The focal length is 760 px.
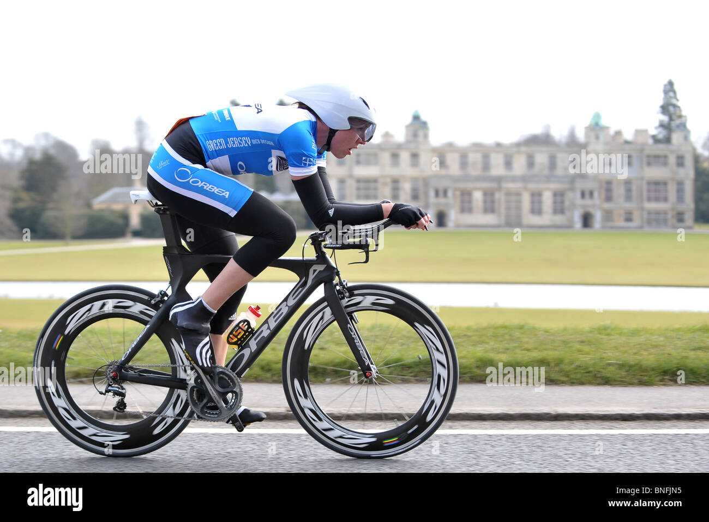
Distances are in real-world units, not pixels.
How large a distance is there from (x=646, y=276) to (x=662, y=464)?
20120 mm

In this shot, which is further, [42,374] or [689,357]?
[689,357]

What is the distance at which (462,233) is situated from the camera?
79.2m

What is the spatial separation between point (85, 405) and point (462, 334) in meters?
4.23

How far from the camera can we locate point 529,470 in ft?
11.7

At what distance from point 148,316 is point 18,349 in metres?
3.45

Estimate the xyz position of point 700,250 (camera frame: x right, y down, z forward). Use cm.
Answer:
(1896, -55, 4150)

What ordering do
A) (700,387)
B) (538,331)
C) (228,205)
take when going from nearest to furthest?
(228,205)
(700,387)
(538,331)

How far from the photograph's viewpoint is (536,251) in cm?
4200

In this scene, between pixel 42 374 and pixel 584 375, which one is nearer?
pixel 42 374

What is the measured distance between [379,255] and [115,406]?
32.9 metres

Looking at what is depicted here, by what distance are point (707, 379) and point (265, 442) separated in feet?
11.4

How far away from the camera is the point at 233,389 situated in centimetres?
367

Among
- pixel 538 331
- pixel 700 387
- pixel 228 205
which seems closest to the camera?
pixel 228 205

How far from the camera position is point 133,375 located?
12.7ft

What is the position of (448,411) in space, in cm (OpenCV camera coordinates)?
(46, 74, 371)

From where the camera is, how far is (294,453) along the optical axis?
3830mm

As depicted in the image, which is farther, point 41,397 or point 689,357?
point 689,357

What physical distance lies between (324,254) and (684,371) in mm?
3440

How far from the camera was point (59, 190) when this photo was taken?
68.1 m

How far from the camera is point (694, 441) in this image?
408 cm

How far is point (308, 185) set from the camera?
136 inches

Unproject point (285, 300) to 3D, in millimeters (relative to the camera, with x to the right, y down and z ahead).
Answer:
(-346, 198, 3799)
